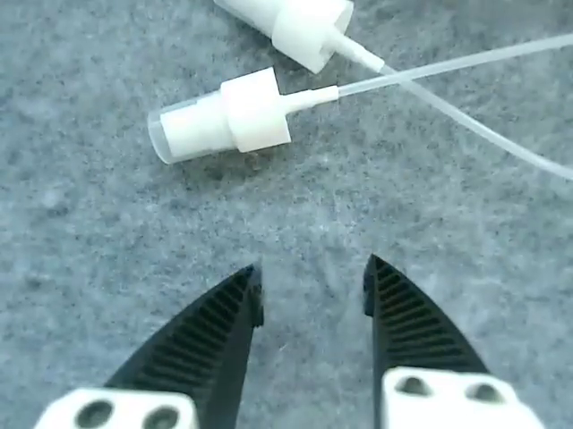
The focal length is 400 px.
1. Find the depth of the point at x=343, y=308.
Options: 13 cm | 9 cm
13 cm
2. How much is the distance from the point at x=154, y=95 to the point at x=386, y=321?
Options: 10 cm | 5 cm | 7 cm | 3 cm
10 cm
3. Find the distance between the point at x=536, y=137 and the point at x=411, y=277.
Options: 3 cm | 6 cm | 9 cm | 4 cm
6 cm
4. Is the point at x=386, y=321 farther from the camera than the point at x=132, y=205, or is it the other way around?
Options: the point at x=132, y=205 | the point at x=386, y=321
the point at x=132, y=205
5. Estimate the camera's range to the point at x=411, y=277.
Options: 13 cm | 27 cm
13 cm
